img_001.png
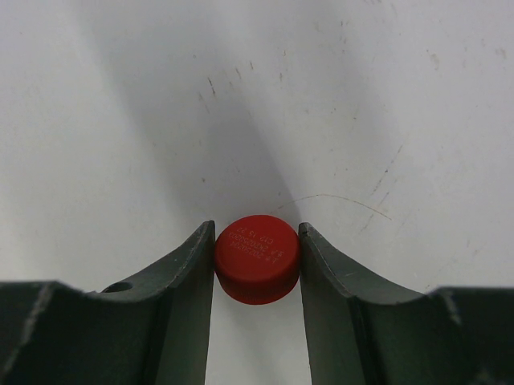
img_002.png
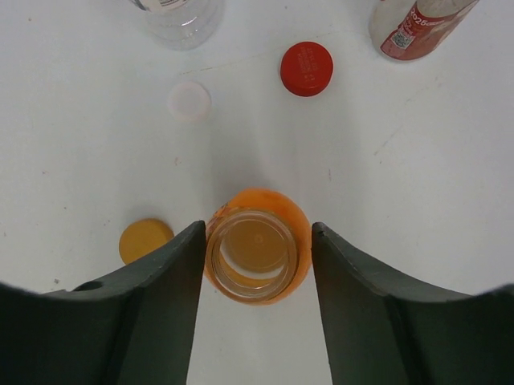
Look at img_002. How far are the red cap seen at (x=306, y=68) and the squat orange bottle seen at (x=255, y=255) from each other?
159 mm.
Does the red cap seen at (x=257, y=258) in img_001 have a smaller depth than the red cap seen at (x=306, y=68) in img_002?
Yes.
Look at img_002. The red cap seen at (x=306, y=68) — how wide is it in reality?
40 mm.
